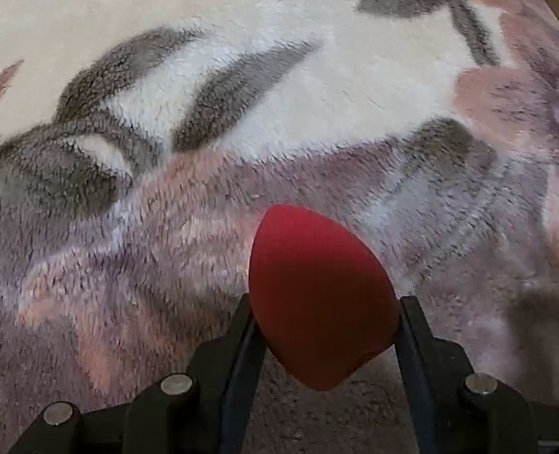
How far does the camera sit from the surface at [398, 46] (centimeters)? Depth: 23 centimeters.
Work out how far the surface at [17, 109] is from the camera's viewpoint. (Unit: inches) 8 inches or so.
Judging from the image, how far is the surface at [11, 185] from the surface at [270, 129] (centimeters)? It comes to 14 centimeters.
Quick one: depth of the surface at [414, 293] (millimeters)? The surface at [414, 293] sits about 197 millimeters away.
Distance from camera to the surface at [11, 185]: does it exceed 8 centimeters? yes
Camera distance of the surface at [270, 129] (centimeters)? Maybe 21 centimeters.
